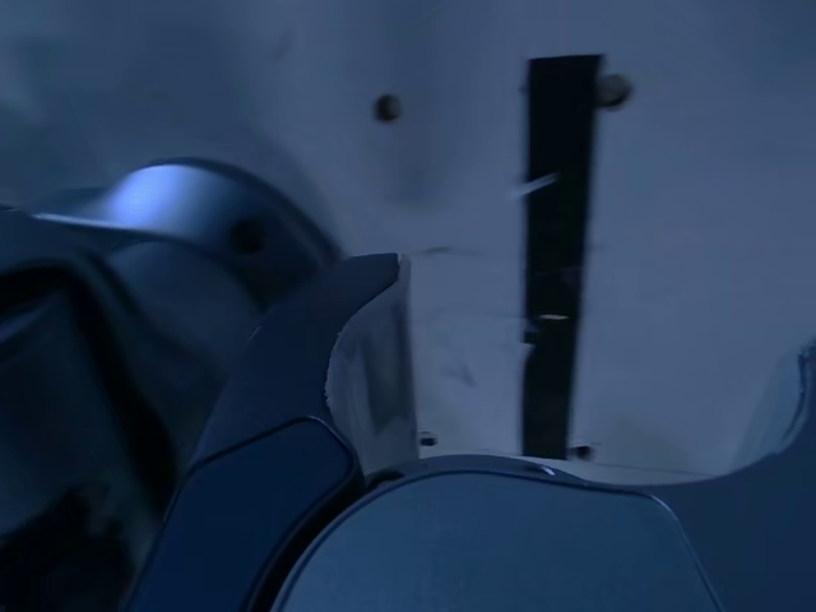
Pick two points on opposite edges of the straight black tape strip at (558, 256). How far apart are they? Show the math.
True size ≈ 1.9 cm
Endpoints: (526, 255), (585, 257)
Apparent size = √((585 - 526)² + (257 - 255)²) = 59 px
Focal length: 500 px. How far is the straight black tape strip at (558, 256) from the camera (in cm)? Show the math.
Distance from the camera = focal length × true size / apparent size = 500 × 1.9 / 59 = 16.1 cm
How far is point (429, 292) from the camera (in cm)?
18.2
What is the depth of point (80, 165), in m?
0.189
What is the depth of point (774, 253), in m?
0.147
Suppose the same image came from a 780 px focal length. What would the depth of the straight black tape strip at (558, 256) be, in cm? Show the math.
Distance from the camera = focal length × true size / apparent size = 780 × 1.9 / 59 = 25.1 cm
